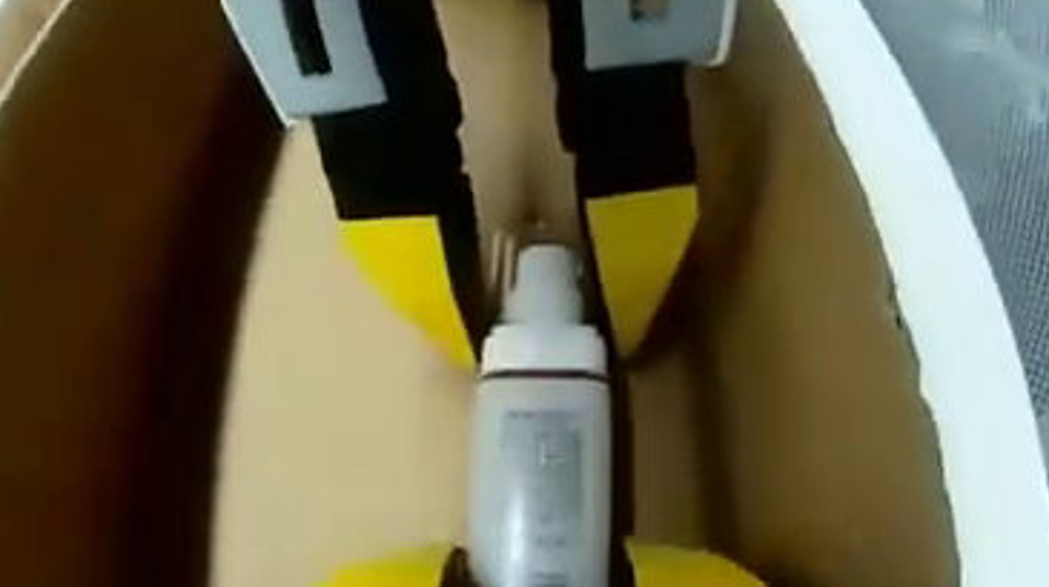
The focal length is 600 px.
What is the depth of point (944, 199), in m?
0.19
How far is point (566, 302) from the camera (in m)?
0.13
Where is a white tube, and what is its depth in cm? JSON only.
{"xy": [540, 528], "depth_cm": 10.4}
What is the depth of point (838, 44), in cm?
22.7
